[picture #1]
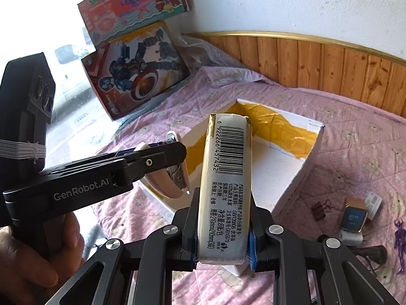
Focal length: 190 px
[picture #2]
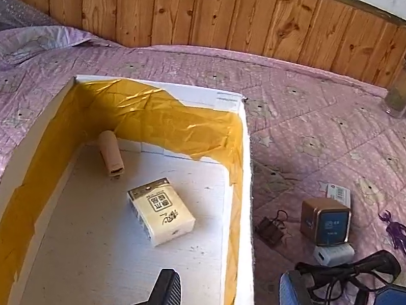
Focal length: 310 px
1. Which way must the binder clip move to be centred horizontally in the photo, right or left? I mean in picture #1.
left
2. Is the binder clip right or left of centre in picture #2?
right
